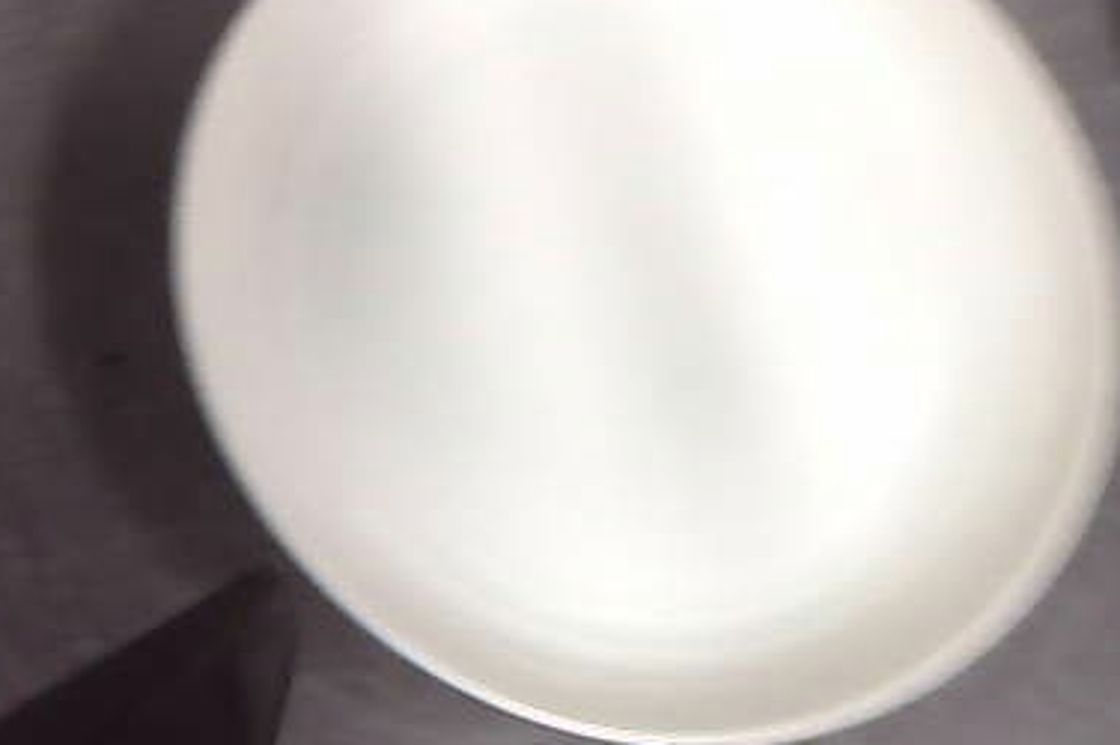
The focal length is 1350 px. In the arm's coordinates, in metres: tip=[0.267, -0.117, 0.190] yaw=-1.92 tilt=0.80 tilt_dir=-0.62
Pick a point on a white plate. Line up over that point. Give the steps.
White plate: pixel (650, 287)
Going straight down, the gripper lands at: (551, 732)
Offset right in the picture ≈ 0.020 m
Offset up in the picture ≈ 0.098 m
Picture right, in the arm's axes = (cos(yaw), sin(yaw)) = (cos(-1.92), sin(-1.92)) = (-0.342, -0.940)
Picture up, in the arm's axes = (-sin(yaw), cos(yaw)) = (0.940, -0.342)
Move = offset right * picture right + offset up * picture up = 0.020 * (-0.342, -0.940) + 0.098 * (0.940, -0.342) = (0.085, -0.052) m
Goal = tip + move = (0.267, -0.117) + (0.085, -0.052) = (0.352, -0.169) m
Distance to move = sqrt(0.085^2 + (-0.052)^2) = 0.100 m
Lined up already (within 0.02 m)? 0.100 >= 0.02, so no
